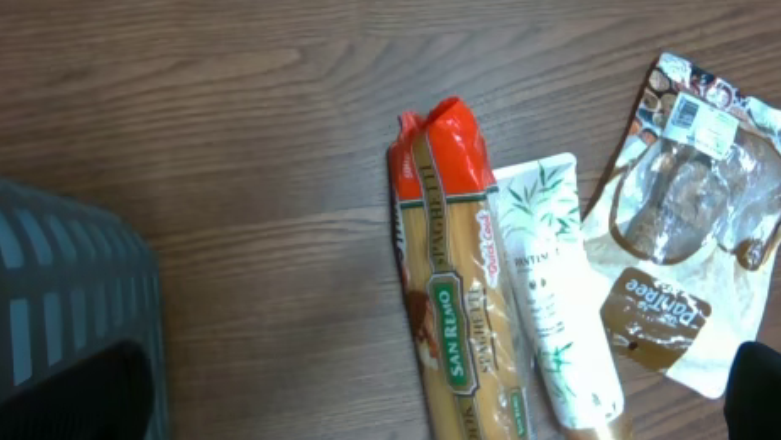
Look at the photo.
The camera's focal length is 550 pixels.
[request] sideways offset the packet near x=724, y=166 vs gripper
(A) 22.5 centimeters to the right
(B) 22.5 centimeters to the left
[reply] (A) 22.5 centimeters to the right
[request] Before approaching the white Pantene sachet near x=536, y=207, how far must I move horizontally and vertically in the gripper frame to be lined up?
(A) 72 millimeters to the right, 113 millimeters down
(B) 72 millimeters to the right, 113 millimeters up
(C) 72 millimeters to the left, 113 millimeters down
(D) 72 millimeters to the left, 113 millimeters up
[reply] (A) 72 millimeters to the right, 113 millimeters down
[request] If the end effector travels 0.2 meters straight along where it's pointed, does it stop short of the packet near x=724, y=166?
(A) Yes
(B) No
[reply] (A) Yes
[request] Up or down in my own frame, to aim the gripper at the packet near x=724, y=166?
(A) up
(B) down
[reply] (B) down
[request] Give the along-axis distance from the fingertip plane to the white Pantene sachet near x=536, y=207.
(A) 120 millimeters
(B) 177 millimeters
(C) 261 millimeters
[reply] (C) 261 millimeters
